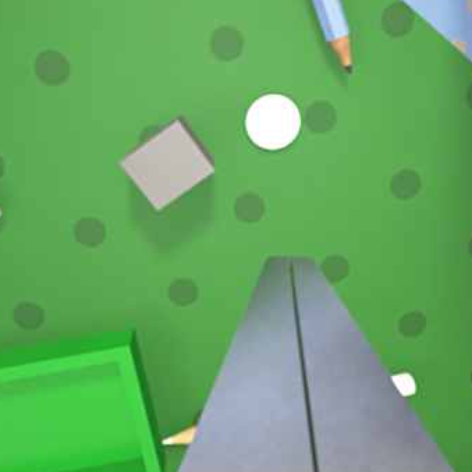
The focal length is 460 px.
To line the gripper up with the coin @ (x=273, y=121), it should move 0.1 centimeters left and 0.5 centimeters up.
If you compare the tray @ (x=34, y=423) and the block @ (x=169, y=162), the one nearest the gripper jaws is the block.
In the pointing direction, the distance still to close between the jaws and the coin @ (x=273, y=121) is 7.4 centimeters.
Laterally, the spot at (x=378, y=116) lies away from the gripper tips by 4.1 centimeters right.
In the gripper's forward direction, the gap from the tips to the spot at (x=378, y=116) measures 8.0 centimeters.
